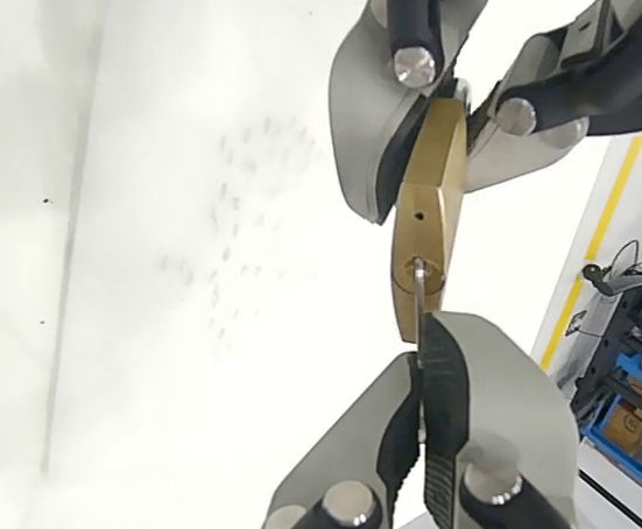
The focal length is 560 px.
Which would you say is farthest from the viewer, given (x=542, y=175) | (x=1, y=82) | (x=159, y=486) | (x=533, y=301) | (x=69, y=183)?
(x=533, y=301)

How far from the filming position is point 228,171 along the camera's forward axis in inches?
11.69

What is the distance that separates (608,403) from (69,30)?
3.274m

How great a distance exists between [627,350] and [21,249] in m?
2.744

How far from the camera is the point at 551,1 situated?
35.9 cm

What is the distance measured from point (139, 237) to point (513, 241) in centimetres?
31.6

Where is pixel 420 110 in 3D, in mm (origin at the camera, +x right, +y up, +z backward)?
(21, 31, -117)

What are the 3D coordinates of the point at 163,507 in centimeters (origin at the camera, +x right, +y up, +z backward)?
(-11.2, -17.3, -39.3)

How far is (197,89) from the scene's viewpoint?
10.65 inches

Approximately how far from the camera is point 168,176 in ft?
0.928

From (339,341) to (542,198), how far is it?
0.216 metres

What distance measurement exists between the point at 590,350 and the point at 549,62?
3.048 m

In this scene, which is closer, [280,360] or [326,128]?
[326,128]

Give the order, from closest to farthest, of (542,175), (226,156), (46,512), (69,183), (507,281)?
(69,183) < (226,156) < (46,512) < (542,175) < (507,281)

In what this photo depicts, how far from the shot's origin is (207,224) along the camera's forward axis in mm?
306

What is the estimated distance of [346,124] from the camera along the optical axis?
0.382 feet

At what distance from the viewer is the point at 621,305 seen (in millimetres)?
2332

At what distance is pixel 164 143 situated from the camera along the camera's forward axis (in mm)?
275

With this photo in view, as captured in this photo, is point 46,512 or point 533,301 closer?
point 46,512

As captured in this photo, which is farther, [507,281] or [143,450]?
[507,281]

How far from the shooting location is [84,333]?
298 mm

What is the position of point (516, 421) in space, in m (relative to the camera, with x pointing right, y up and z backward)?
(0.034, -0.027, -0.090)

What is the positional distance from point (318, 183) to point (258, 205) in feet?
0.127
